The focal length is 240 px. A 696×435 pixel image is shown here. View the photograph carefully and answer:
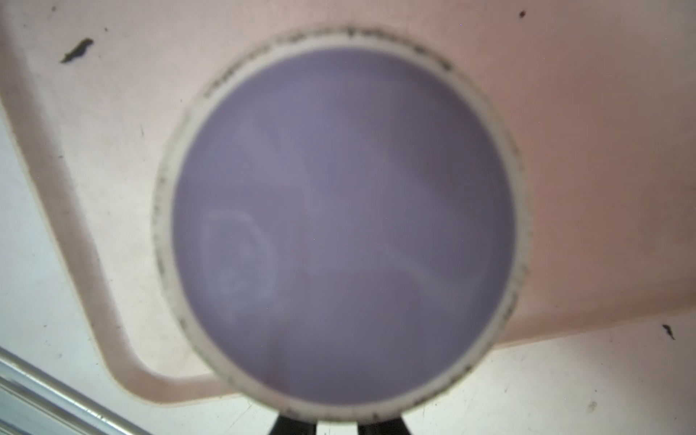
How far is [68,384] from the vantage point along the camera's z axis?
0.15m

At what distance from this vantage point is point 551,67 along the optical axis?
12.0 centimetres

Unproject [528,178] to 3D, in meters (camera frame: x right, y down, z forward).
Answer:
(0.104, -0.019, 0.129)

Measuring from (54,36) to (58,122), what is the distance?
38mm

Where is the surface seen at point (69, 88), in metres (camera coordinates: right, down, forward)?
(-0.132, -0.060, 0.122)

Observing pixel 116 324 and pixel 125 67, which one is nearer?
pixel 125 67

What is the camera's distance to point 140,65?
0.393ft

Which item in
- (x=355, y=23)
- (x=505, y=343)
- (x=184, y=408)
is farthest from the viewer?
(x=184, y=408)

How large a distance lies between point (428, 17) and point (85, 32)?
0.17m

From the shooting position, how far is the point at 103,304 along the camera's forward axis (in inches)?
5.52

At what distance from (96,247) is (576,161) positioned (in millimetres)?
264

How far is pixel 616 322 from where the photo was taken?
138 millimetres

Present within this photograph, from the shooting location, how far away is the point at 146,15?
116 mm

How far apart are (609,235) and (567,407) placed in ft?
0.35

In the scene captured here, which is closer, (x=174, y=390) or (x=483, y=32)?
(x=483, y=32)

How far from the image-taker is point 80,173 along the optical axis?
12.9 cm

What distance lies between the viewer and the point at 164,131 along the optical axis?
0.410 feet

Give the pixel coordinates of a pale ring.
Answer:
(338, 226)
